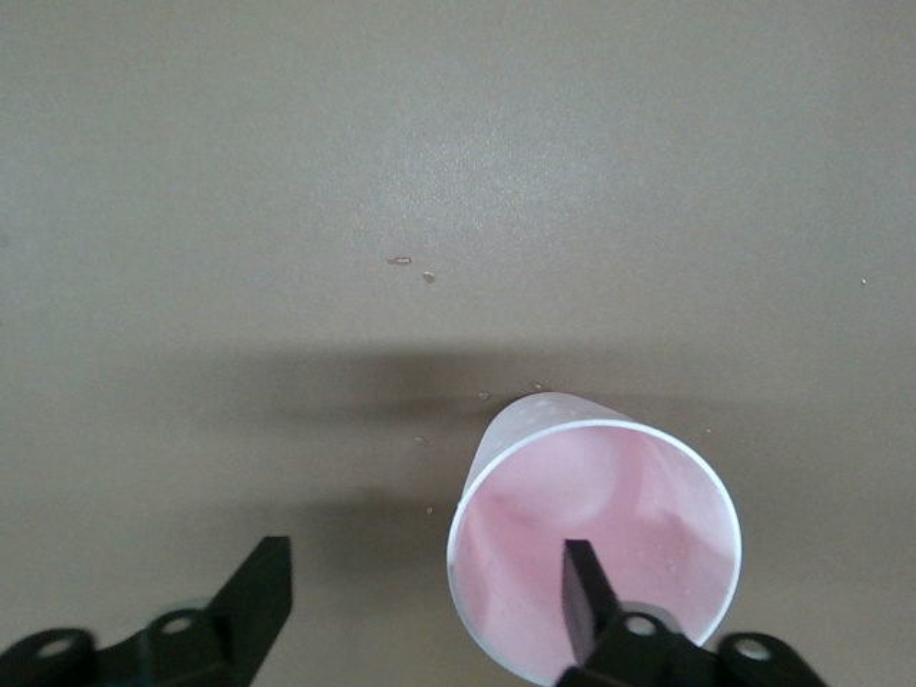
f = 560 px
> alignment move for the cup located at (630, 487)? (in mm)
74 mm to the right, 6 mm up
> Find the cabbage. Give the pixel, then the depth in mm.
not in frame
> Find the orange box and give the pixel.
orange box not found
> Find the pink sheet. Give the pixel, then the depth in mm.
not in this picture
